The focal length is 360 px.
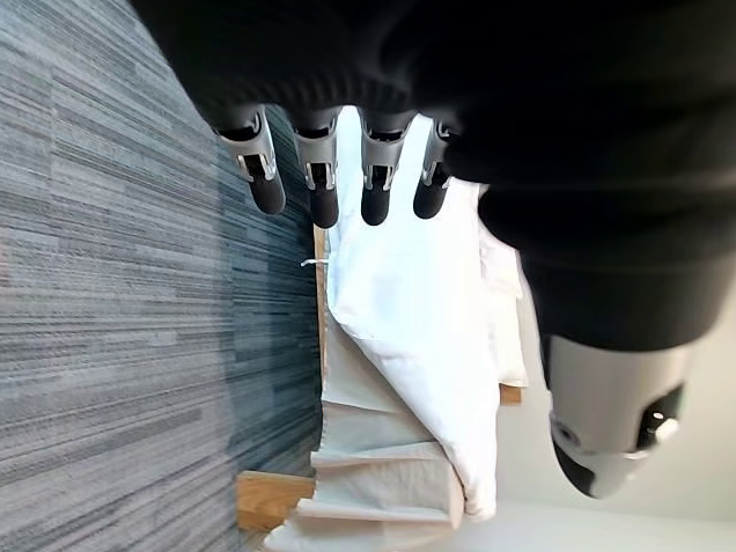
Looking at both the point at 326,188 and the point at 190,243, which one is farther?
the point at 190,243

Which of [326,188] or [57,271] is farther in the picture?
[57,271]

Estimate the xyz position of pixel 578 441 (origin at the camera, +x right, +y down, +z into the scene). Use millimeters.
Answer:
(53, 42, 89)

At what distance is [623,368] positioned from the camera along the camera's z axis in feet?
0.23

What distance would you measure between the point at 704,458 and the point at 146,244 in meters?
1.75

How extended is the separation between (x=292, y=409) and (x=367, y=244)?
0.63 metres

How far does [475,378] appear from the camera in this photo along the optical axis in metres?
0.79

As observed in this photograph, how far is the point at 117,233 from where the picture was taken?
0.67 m

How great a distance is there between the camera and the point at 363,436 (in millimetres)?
758

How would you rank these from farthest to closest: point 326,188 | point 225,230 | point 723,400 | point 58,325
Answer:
point 723,400, point 225,230, point 58,325, point 326,188

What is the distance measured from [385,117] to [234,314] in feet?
2.86

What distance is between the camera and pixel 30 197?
21.99 inches

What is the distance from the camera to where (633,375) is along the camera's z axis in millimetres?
70

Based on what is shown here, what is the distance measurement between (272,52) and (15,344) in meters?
0.69

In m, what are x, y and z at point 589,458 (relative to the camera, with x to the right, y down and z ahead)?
(0.057, 0.047, 0.090)

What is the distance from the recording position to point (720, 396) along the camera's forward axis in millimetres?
1150

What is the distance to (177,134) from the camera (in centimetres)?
80.1

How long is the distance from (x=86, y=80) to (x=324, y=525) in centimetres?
94.3

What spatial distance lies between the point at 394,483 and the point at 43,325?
669 mm

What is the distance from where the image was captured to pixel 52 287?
1.890 ft

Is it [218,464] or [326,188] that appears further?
[218,464]

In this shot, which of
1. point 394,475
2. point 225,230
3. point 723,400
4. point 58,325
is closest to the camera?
point 58,325

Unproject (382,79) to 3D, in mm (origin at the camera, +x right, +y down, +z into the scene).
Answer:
(3, -34, 64)
